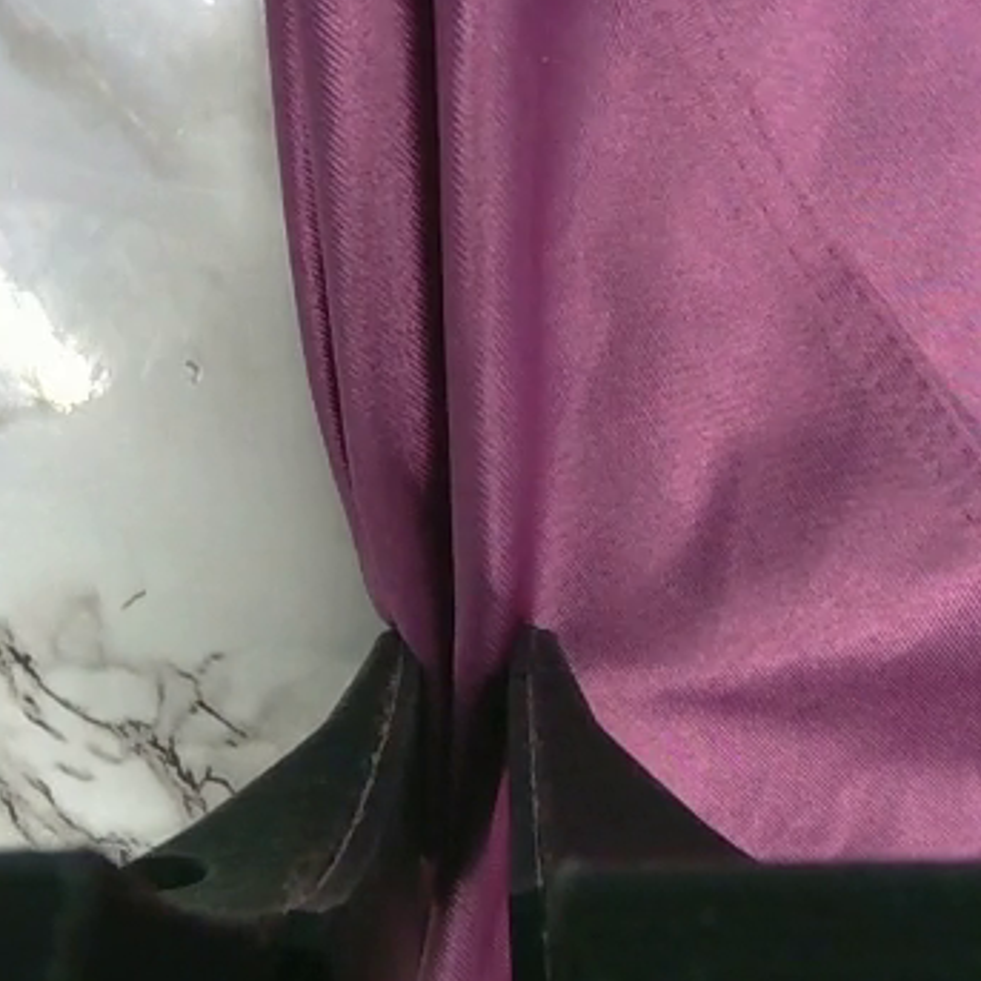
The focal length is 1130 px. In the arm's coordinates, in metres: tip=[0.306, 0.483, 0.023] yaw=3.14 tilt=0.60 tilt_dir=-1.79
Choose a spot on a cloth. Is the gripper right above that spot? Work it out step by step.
Cloth: pixel (859, 253)
Where the gripper would land: (474, 657)
Error right in the image ≈ 0.052 m
Error up in the image ≈ 0.051 m
Image right, in the arm's axes = (cos(yaw), sin(yaw)) = (cos(3.14), sin(3.14)) = (-1.000, 0.002)
Image up, in the arm's axes = (-sin(yaw), cos(yaw)) = (-0.002, -1.000)
Move = error right × image right + error up × image up = 0.052 × (-1.000, 0.002) + 0.051 × (-0.002, -1.000) = (-0.052, -0.051) m
New position = tip + move = (0.306, 0.483) + (-0.052, -0.051) = (0.254, 0.432) m
Distance to move = √((-0.052)² + (-0.051)²) = 0.073 m
Lined up (within 0.02 m)? 0.073 ≥ 0.02, so no
